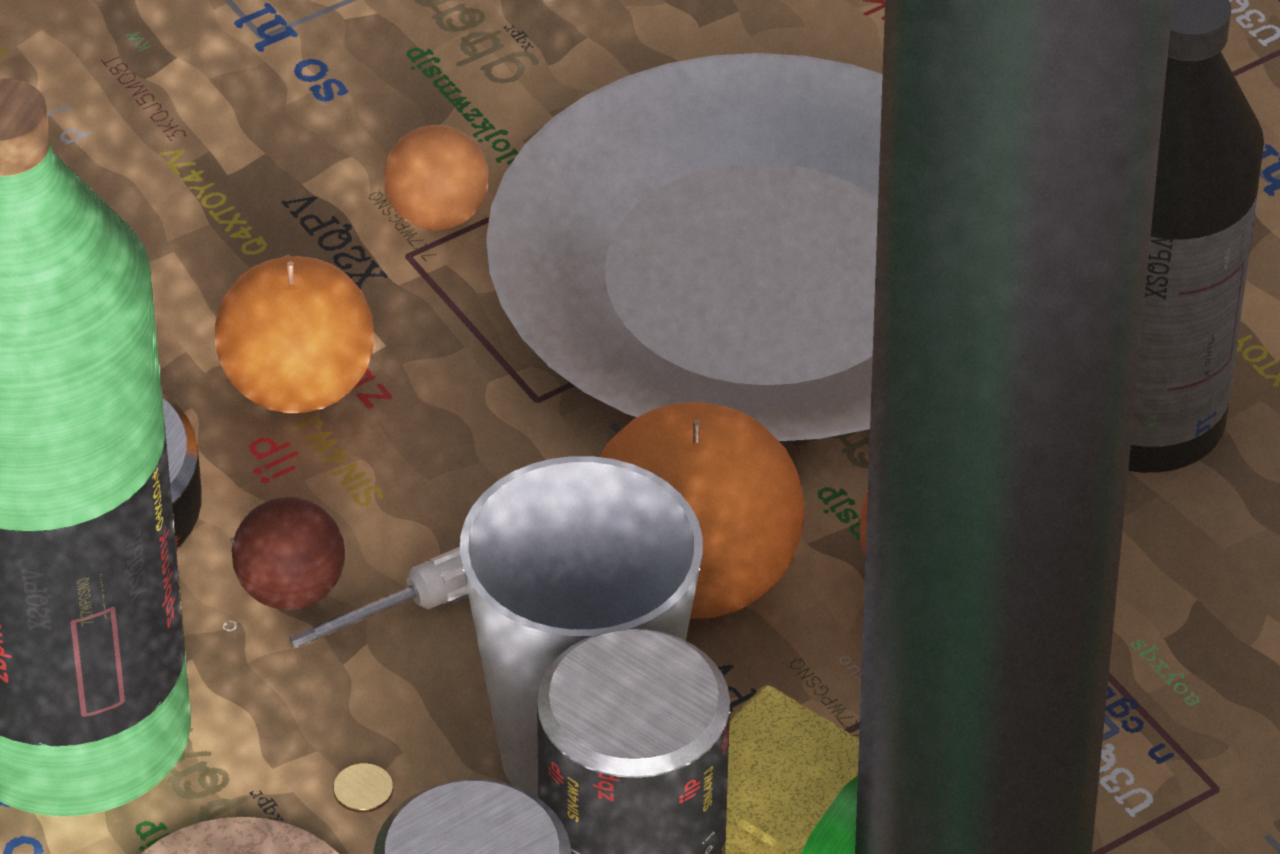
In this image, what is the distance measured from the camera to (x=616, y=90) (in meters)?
2.045

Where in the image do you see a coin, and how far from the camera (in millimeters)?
(363, 788), 1812 millimeters

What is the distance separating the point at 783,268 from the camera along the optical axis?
199.8 cm

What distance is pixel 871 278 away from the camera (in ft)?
6.542

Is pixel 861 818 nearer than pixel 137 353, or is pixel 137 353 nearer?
pixel 861 818

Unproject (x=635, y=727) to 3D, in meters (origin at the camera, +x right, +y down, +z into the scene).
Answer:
(-0.002, 0.102, 1.676)

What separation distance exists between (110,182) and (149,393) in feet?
1.192

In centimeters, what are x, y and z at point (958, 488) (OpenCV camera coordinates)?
(8.9, 1.7, 137.6)

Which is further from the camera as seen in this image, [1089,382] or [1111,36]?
[1089,382]

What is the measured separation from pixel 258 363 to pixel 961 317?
0.629 metres

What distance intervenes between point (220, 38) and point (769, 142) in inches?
9.55

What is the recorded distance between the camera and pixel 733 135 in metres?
2.045

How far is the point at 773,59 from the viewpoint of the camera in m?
2.058

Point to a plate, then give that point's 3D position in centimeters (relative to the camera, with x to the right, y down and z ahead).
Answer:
[704, 240], at (2.6, -7.6, 200.8)

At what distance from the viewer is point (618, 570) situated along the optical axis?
70.90 inches

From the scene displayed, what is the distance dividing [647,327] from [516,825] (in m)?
0.373

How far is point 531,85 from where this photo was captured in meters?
2.078

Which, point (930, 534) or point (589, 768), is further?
point (589, 768)

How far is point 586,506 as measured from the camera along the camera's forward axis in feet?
5.855
